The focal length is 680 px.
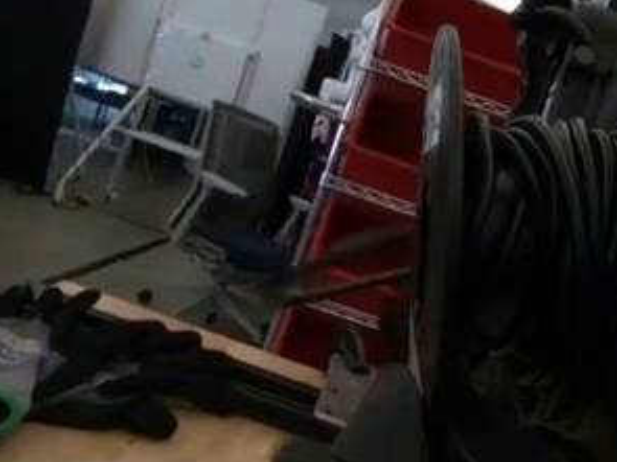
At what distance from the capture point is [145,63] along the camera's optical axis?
4813mm

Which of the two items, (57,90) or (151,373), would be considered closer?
(151,373)

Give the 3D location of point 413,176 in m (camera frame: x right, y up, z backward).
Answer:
(0.280, 0.143, -1.797)

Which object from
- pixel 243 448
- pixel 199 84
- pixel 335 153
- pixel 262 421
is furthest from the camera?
pixel 199 84

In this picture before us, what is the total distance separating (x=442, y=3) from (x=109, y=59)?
3453mm

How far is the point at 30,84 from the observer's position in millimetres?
4341

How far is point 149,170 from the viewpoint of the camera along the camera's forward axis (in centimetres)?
501.9

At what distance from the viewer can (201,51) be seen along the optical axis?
15.597 ft

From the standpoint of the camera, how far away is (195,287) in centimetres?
359.3

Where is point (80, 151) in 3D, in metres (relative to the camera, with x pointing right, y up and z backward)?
(-1.563, 0.540, -4.879)

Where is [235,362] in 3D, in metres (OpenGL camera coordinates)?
(-0.066, -0.121, -0.620)

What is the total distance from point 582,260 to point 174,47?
4.93 metres

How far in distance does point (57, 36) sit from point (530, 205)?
4729 mm

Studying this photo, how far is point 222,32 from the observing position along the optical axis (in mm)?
4749

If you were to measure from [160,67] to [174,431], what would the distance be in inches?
179.69

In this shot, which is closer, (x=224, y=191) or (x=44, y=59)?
(x=224, y=191)

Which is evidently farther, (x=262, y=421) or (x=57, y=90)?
(x=57, y=90)

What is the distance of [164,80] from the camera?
4788mm

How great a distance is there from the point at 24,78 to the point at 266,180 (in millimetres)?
1911

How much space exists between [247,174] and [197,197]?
11.25 inches

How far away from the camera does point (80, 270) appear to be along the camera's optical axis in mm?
3306

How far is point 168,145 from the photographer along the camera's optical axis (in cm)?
483.0

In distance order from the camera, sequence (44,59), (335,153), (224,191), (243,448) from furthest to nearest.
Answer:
(44,59)
(224,191)
(335,153)
(243,448)
